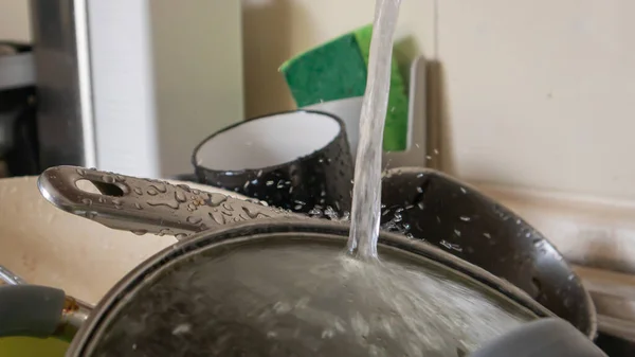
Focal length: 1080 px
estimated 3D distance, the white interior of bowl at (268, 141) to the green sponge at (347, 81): 6.9 centimeters
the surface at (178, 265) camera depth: 41.2 centimeters
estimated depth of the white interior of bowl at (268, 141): 73.9 centimeters
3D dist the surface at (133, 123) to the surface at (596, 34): 30.8 centimeters
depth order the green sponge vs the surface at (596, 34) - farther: The green sponge
